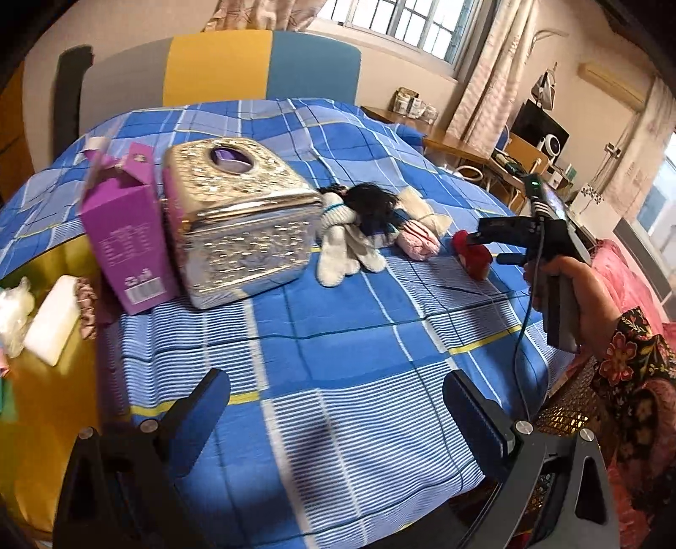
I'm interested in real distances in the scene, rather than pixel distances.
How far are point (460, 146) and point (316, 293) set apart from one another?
1.20 metres

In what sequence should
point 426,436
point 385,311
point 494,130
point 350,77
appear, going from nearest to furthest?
point 426,436 < point 385,311 < point 350,77 < point 494,130

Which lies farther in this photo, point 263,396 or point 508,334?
point 508,334

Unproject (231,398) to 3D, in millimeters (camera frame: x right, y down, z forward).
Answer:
(-76, 75, 169)

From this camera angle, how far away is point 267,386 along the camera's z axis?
18.2 centimetres

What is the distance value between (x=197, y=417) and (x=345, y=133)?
658 mm

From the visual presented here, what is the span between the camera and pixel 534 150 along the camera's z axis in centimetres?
137.7

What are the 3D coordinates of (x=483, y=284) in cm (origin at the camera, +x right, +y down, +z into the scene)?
(21.9, -1.5, 34.1)

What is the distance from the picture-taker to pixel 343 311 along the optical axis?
0.25 metres

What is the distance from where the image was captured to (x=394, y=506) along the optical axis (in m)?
0.14

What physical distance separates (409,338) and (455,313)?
0.08 meters

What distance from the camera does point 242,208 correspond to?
16.5 cm

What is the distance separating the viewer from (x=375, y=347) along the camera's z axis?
0.23 metres

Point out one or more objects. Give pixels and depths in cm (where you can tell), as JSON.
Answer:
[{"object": "gold tray", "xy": [47, 401]}, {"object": "doll", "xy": [372, 209], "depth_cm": 29.0}, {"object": "desk", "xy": [451, 145], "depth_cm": 92.6}, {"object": "open purple carton", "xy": [127, 237], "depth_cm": 14.2}, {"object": "pink plush", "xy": [418, 243], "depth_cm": 31.5}, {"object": "silver tissue box", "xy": [241, 224], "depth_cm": 17.1}]

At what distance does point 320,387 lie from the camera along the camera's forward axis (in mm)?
192

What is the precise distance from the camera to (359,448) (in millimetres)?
166

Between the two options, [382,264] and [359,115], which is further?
[359,115]

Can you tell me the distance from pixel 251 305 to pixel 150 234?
4.37 inches
